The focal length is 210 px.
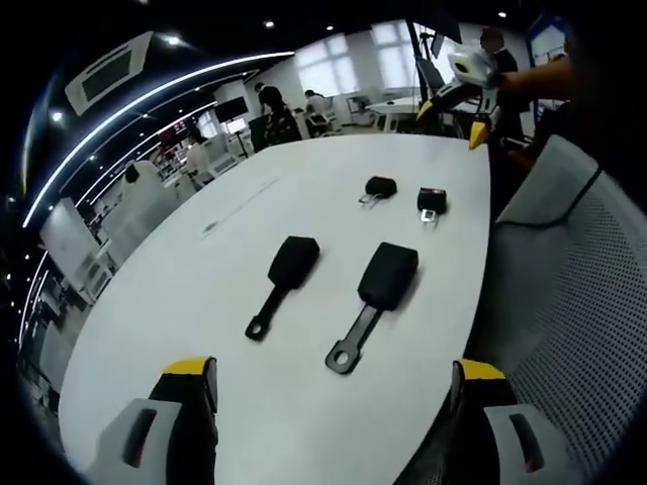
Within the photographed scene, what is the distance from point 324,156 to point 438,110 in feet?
1.477

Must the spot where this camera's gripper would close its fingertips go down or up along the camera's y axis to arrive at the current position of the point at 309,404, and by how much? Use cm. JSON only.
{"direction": "down", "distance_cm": 8.3}

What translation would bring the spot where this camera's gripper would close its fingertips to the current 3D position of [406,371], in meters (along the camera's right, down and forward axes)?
(0.067, 0.048, 0.057)

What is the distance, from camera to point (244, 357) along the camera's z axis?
0.224 metres

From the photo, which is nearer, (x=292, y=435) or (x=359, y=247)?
(x=292, y=435)

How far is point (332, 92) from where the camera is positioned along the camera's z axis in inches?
139.79

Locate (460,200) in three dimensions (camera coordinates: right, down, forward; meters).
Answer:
(0.227, -0.102, 0.320)

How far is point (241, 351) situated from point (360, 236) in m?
0.232

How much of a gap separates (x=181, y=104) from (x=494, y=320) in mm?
6935

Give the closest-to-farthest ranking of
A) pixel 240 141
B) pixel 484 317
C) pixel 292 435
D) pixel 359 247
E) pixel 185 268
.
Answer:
pixel 292 435 < pixel 484 317 < pixel 359 247 < pixel 185 268 < pixel 240 141

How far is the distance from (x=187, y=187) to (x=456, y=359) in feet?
11.147

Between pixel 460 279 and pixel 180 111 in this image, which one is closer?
pixel 460 279

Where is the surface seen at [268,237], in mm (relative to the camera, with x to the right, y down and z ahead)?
(-119, -38, 387)

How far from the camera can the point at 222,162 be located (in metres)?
2.484

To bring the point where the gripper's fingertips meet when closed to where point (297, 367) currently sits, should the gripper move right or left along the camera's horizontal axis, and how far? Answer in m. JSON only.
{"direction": "left", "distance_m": 0.040}

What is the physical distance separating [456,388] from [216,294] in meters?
0.346

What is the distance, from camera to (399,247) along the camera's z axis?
24.4cm

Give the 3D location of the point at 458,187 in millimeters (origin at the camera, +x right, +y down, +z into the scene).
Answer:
(246, -138, 349)

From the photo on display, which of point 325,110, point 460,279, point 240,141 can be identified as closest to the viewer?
point 460,279

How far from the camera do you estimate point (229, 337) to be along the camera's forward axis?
0.817ft

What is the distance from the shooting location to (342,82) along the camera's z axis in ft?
10.885

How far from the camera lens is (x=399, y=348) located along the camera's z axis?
0.190 m

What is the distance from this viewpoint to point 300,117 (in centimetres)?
313.3

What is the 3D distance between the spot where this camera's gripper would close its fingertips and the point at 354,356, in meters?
0.090

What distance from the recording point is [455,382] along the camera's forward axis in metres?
0.083

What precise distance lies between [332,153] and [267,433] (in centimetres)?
73.2

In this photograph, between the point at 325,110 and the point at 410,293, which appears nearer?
the point at 410,293
